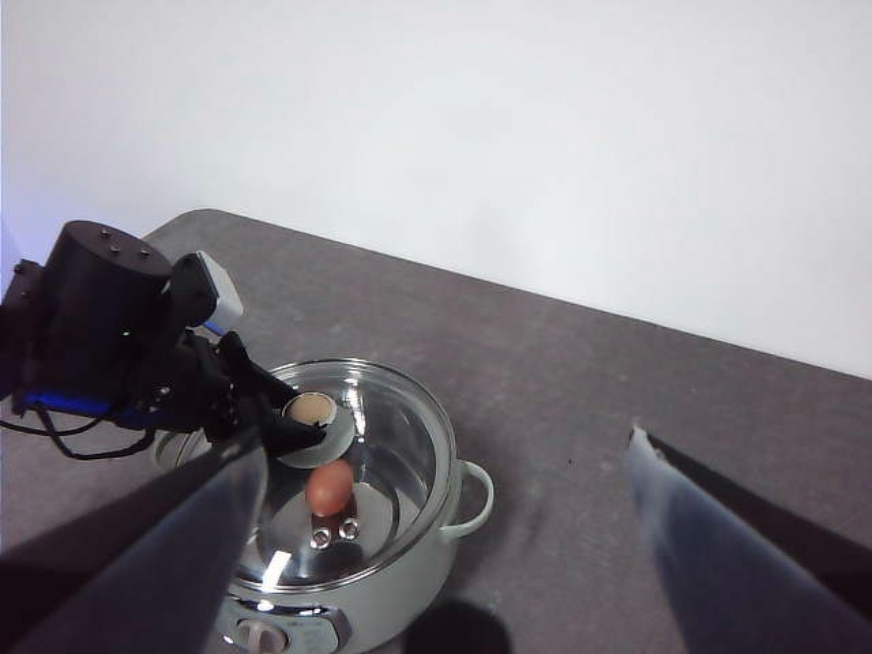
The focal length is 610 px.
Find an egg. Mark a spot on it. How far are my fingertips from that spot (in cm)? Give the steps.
Where the fingertips would meet: at (446, 443), depth ≈ 13.4 cm
Egg: at (329, 487), depth ≈ 56.2 cm
Ahead = object depth − fingertip depth = 56.2 − 13.4 = 42.8 cm
Right of the fingertips ≈ -10.8 cm
Down from the fingertips ≈ 12.2 cm
Straight-line distance = √(ahead² + right² + down²) = √(42.8² + (-10.8)² + 12.2²) = 45.8 cm
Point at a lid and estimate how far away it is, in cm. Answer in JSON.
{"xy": [388, 425], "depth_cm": 60.0}
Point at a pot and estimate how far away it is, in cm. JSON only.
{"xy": [331, 585], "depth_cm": 44.6}
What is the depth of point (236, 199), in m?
1.098
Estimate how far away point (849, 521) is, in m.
0.641
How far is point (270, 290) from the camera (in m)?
0.941
